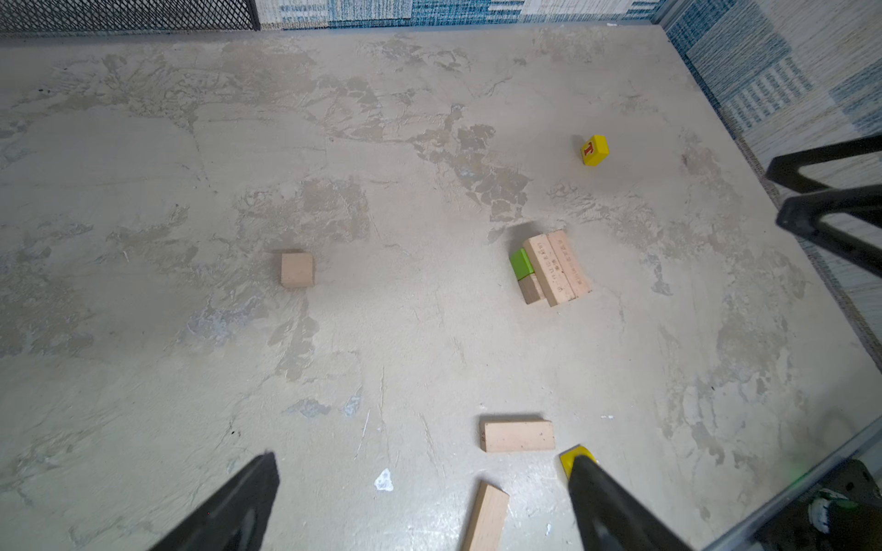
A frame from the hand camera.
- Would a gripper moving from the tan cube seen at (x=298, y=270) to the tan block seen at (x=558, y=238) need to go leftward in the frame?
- no
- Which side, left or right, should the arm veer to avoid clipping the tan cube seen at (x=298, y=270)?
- right
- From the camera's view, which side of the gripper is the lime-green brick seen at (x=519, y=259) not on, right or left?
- left
